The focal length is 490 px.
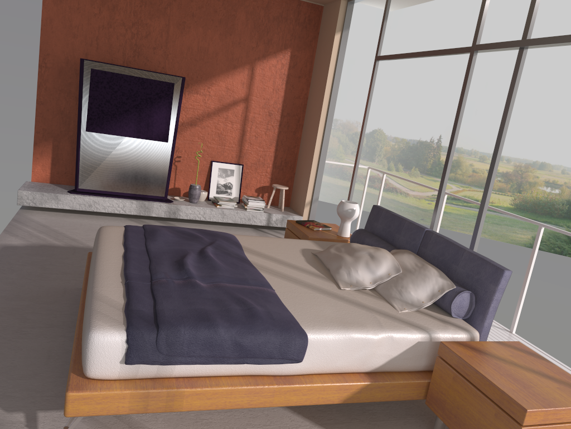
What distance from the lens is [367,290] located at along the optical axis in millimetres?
3346

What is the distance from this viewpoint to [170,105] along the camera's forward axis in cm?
614

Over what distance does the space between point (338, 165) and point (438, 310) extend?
21.0 meters

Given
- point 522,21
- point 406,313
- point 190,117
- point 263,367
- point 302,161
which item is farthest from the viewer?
point 522,21

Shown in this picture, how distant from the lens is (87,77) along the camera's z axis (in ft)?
19.0

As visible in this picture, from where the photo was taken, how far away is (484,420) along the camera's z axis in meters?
2.37

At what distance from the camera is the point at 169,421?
101 inches

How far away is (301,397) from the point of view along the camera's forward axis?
2558 mm

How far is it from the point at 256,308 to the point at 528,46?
2.67 m

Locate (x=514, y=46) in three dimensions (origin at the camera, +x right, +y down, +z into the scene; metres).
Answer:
(1.68, -1.23, 3.62)

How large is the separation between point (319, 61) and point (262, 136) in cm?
129

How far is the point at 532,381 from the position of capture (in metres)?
2.42

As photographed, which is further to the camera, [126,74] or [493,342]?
[126,74]

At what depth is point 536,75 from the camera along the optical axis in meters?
20.5

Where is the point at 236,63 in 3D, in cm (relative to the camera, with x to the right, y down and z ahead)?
(-67, -203, 667)

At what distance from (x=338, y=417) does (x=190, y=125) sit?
4777 mm

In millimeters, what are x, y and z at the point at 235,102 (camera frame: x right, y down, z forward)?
(-686, -1536, 6795)

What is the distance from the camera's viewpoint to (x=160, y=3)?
20.3 feet

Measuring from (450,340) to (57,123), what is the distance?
536cm

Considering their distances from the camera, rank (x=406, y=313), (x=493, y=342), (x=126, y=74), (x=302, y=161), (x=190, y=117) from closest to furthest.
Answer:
(x=493, y=342), (x=406, y=313), (x=126, y=74), (x=190, y=117), (x=302, y=161)

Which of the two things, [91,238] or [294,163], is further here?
[294,163]

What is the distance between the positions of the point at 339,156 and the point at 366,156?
130cm

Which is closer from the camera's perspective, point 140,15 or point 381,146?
point 140,15
